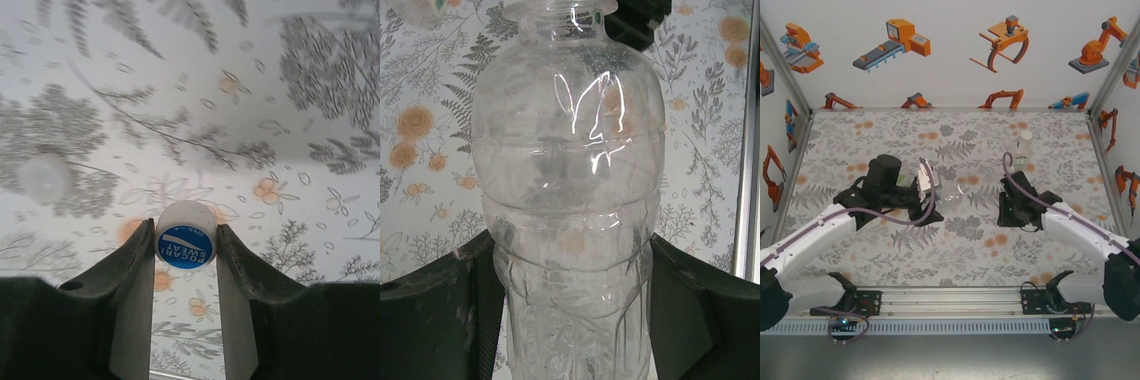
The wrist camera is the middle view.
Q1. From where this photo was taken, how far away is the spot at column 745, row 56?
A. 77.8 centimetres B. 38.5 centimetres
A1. B

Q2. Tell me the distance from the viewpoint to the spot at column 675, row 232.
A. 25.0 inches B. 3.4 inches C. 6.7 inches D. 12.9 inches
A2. D

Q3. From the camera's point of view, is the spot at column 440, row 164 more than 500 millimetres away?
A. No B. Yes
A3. A

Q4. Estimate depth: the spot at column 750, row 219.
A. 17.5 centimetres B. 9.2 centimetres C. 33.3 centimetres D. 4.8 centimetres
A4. C

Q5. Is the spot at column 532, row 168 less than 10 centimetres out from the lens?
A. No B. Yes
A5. B

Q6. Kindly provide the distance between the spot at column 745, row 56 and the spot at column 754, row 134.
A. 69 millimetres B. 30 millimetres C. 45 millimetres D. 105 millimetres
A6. D

